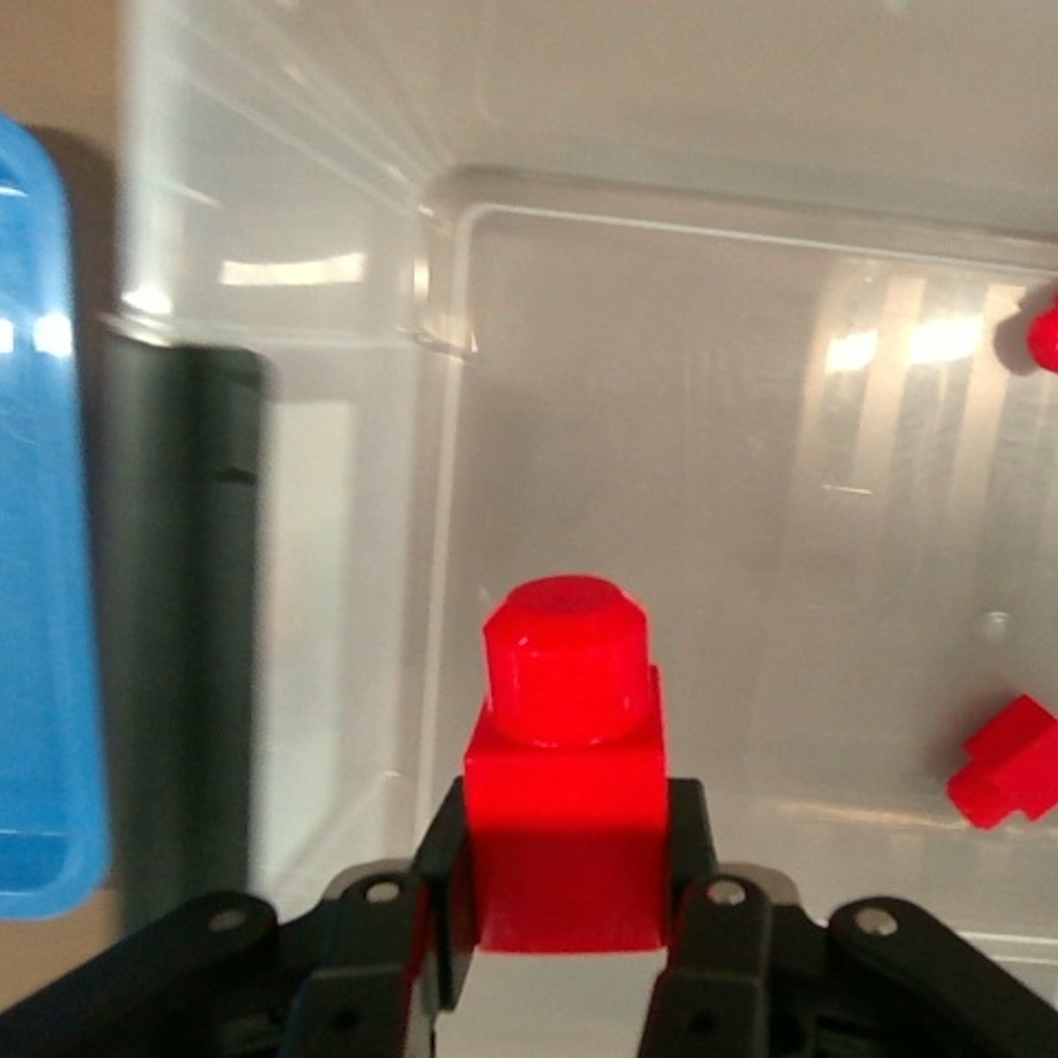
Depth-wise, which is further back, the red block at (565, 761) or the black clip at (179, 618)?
The black clip
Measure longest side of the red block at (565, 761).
6 centimeters
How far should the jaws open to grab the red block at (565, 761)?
3 centimeters
